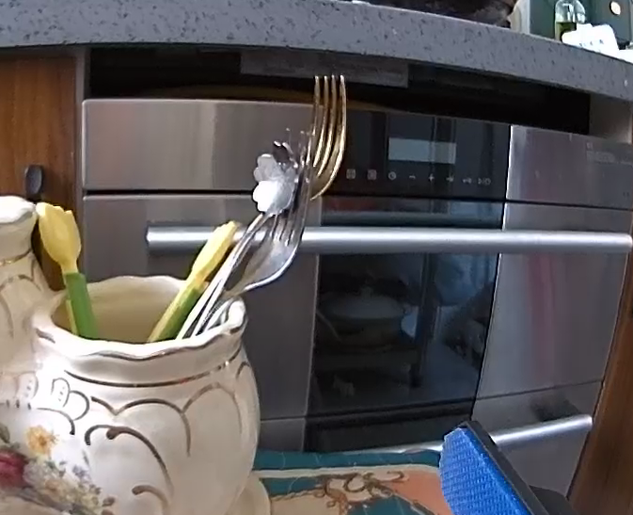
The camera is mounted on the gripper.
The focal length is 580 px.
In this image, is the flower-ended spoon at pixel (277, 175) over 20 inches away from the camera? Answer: no
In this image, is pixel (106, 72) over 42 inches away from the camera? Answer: no
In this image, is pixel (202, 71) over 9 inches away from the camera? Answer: yes
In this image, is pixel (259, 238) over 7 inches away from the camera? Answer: yes
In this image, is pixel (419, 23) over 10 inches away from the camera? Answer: yes
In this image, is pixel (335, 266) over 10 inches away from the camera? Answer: yes
